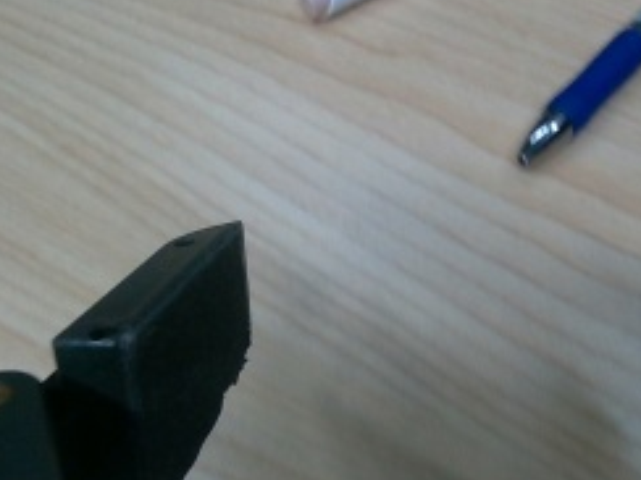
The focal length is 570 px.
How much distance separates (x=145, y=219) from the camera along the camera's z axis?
0.496 feet

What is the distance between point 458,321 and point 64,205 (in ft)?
0.340

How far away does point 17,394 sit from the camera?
6.6 centimetres

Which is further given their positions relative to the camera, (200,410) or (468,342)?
(468,342)

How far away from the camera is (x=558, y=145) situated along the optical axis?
14.5 centimetres

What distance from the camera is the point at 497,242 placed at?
0.438 ft

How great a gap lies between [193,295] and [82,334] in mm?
16

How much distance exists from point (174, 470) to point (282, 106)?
0.110 meters

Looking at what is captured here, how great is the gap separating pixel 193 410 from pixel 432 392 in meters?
0.056

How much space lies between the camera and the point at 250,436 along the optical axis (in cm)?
12.1

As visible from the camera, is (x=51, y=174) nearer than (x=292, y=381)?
No

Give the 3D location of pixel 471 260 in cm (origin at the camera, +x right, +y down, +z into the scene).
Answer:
(3.6, 0.5, 13.2)

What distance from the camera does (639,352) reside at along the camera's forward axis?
0.380ft

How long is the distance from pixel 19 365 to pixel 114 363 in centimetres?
8.2

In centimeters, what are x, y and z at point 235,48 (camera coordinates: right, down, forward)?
(-2.5, -5.8, 17.8)

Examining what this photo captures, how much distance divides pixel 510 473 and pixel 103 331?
8.2cm

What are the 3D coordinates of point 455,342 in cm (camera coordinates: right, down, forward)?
(3.0, 2.3, 12.4)

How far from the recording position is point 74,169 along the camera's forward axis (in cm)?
16.2

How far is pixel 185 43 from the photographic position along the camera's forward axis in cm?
18.1

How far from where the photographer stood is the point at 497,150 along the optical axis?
0.481 ft

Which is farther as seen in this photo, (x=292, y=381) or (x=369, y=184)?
(x=369, y=184)

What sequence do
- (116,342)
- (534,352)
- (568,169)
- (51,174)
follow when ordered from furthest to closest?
(51,174) > (568,169) > (534,352) > (116,342)

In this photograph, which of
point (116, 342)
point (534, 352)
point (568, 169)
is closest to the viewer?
point (116, 342)
